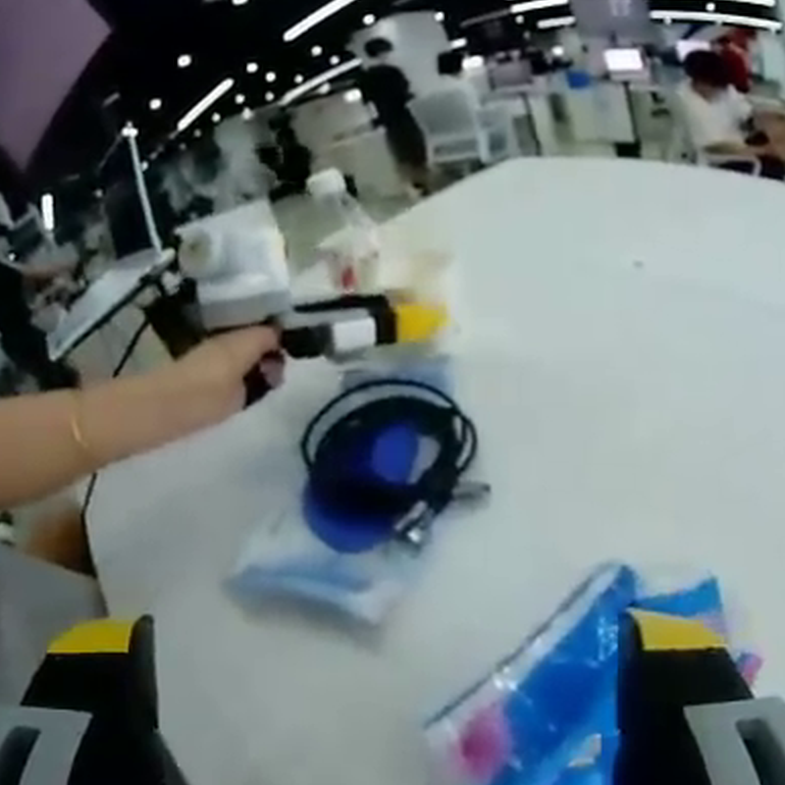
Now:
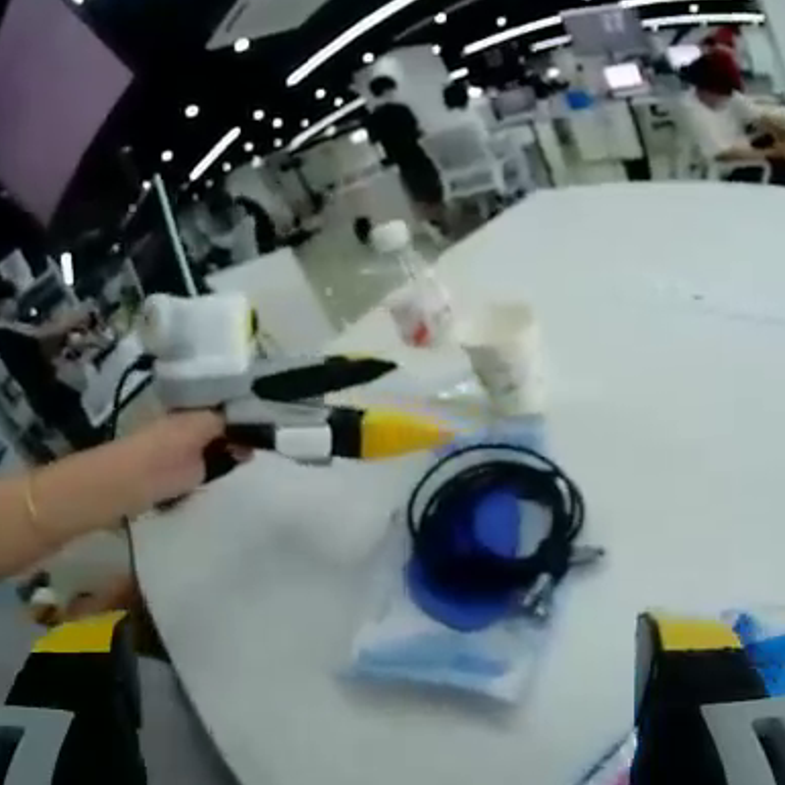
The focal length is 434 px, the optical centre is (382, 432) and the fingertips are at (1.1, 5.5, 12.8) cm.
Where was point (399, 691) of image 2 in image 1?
[277, 604]
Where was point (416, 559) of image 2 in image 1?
[310, 483]
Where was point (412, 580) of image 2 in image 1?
[305, 502]
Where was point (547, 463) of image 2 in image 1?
[447, 401]
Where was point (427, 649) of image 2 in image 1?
[306, 565]
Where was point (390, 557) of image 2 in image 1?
[290, 481]
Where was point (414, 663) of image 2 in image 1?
[292, 577]
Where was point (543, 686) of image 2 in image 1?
[411, 611]
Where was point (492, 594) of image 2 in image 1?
[376, 519]
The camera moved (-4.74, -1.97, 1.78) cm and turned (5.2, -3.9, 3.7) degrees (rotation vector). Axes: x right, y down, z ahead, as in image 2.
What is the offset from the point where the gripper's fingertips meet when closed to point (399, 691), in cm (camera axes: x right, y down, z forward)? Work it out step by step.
Match in image 1: (277, 604)
Lens distortion: too large to triangulate
Depth by eye ≈ 22.0 cm
Right of the camera ≈ 1.0 cm
Down from the camera ≈ 15.2 cm
Offset = (right, down, depth) - fingertips = (1.0, 15.2, 22.0) - (1.1, 5.5, 12.8) = (-0.1, 9.7, 9.2) cm
Between the fingers? no
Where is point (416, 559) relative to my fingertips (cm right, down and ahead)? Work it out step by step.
Match in image 1: (310, 483)
Lens distortion: small
With the camera's turn undone = (310, 483) rotated by (-5.2, 3.9, -3.7) degrees = (344, 526)
Shift in x = 344 - 416 = -72 px
Pixels from centre = 344 - 382 = -38 px
Depth = (focal length * move right - pixels from centre * move ahead) / shift = (434 * (-4.74) - (-38) * 1.78) / (-72) = (-2057.16 - (-67.64)) / (-72) = -1989.52 / (-72) = 27.6 cm
Right of the camera ≈ 2.3 cm
Down from the camera ≈ 8.4 cm
Offset = (right, down, depth) - fingertips = (2.3, 8.4, 27.6) - (1.1, 5.5, 12.8) = (1.2, 2.9, 14.8) cm
Between the fingers? no
